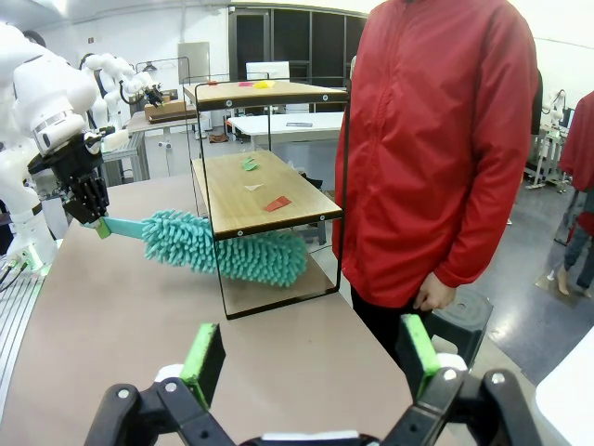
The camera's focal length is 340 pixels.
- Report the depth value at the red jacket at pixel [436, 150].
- 49.5 centimeters
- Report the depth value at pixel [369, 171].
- 60.7 centimeters
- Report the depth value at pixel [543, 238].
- 217.8 centimeters
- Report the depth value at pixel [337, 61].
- 721.0 centimeters
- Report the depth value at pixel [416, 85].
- 48.4 centimeters
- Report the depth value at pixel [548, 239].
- 216.0 centimeters
